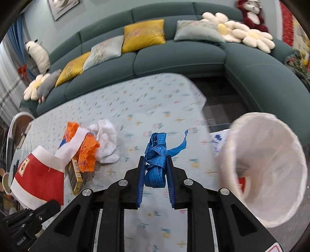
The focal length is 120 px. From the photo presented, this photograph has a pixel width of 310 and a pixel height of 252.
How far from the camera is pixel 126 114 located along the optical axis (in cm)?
32.1

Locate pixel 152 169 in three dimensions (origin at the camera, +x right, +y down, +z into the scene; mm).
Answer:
(-3, 37, 107)

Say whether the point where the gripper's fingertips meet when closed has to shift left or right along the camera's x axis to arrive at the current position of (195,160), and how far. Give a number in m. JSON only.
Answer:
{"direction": "right", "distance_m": 0.072}

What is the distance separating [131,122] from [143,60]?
0.650 m

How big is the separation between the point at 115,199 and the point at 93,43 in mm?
1603

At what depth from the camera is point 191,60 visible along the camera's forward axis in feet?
2.314

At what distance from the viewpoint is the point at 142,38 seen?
2.691ft

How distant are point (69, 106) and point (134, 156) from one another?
0.463 metres

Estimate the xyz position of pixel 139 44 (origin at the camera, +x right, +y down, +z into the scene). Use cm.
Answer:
(-14.1, -74.8, 84.7)

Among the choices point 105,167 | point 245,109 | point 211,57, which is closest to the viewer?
point 105,167

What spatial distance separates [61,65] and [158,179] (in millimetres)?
1859

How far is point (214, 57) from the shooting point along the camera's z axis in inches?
26.40

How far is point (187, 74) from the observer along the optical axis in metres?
0.796

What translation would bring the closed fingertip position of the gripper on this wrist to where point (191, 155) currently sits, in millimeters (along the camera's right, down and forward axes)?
(65, 11, 85)

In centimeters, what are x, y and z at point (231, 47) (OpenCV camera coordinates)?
(60.2, -65.9, 64.9)

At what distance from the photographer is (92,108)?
1.276 ft

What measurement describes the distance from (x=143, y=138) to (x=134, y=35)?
107.8 cm

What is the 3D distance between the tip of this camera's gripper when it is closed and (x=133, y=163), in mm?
115

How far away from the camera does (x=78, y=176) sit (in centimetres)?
19.3

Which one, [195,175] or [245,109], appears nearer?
[195,175]

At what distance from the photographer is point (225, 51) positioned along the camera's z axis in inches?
25.93

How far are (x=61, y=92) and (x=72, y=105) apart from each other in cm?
70.5

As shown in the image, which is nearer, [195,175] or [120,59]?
[195,175]

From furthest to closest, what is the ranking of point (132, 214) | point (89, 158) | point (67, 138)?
1. point (67, 138)
2. point (89, 158)
3. point (132, 214)

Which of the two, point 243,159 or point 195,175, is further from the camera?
point 243,159

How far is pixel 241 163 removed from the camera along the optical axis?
0.323 metres

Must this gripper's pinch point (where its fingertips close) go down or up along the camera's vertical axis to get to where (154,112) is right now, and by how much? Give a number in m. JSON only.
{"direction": "up", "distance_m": 0.081}
